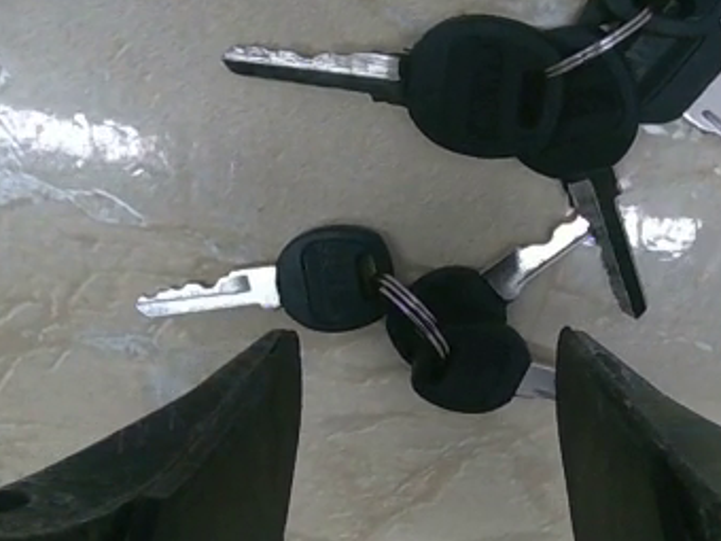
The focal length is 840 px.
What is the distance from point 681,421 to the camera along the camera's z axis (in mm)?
97

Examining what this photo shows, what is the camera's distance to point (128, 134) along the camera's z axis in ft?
0.551

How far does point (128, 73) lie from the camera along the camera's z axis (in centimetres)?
16.4

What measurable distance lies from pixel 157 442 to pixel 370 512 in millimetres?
114

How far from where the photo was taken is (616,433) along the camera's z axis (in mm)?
96

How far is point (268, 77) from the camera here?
161 mm

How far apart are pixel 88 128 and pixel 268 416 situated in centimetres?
8.1

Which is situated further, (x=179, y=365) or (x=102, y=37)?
(x=179, y=365)

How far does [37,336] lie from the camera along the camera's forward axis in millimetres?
187

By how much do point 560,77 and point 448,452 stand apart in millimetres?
91

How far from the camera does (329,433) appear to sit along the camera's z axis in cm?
19.1

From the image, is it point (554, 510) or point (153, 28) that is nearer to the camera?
point (153, 28)

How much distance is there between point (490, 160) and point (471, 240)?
1.7cm

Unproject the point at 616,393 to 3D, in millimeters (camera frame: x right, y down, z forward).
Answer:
(33, 16, 106)

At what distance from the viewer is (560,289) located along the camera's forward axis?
0.572 feet

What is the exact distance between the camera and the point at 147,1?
15.8cm

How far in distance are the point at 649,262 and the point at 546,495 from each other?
62 millimetres

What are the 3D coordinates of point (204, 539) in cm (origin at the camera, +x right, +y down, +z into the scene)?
(-1.6, 2.8, 8.9)

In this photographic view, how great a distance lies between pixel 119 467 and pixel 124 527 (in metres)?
0.020

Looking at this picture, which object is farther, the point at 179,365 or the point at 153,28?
the point at 179,365

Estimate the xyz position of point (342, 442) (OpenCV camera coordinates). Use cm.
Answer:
(-0.4, 3.9, 19.2)
